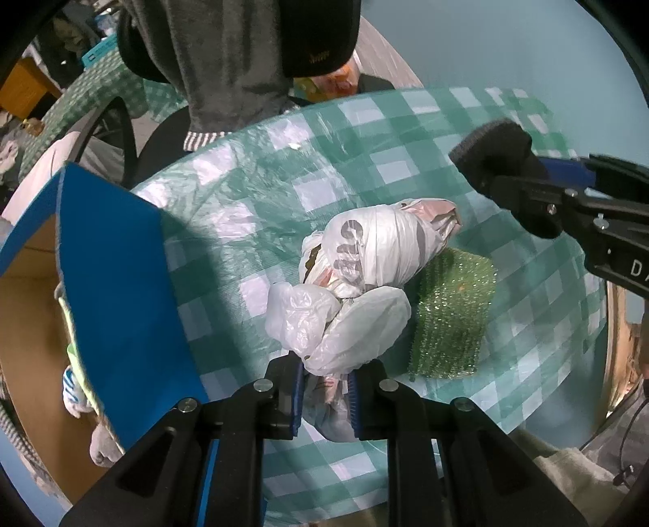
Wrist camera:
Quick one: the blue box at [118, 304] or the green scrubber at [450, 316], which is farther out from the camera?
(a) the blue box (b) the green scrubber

b

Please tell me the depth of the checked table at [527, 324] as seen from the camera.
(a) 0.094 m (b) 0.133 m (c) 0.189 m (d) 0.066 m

c

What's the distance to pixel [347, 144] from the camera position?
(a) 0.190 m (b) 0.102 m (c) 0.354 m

a

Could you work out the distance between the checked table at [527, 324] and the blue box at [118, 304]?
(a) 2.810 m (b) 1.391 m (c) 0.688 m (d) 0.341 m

d

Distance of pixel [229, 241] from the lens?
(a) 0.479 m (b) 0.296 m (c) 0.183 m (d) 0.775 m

c

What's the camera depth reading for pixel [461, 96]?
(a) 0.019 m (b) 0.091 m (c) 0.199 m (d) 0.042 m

c

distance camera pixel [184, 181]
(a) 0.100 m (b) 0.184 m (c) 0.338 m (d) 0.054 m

b

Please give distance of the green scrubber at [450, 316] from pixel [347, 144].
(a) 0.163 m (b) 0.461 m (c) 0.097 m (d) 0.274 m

a

